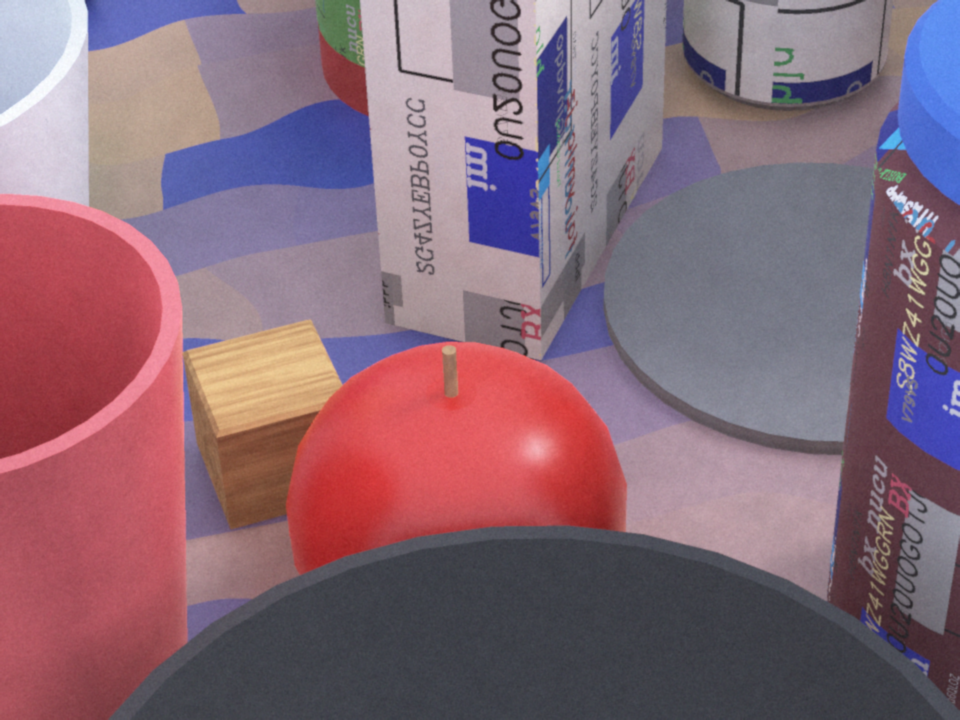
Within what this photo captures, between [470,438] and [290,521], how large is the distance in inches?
1.61

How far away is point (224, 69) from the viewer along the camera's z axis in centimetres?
57.1

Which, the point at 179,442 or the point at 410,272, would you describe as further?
the point at 410,272

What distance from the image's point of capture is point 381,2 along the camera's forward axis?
1.415ft

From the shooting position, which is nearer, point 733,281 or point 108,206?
point 733,281

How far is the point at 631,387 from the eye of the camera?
471 millimetres

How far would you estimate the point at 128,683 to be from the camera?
365mm

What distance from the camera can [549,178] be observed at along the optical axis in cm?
45.2

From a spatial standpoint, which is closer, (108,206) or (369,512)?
(369,512)

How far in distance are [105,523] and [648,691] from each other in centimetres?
9.8

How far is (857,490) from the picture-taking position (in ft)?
1.241

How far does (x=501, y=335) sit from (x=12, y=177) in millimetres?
123

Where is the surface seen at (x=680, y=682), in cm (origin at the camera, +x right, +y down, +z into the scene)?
(3.4, 5.5, 36.5)

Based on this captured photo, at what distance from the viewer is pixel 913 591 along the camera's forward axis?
14.67 inches

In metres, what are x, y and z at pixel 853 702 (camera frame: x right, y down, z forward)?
(0.060, 0.055, 0.346)

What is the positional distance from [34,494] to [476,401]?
0.299ft

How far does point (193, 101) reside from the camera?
56.0cm
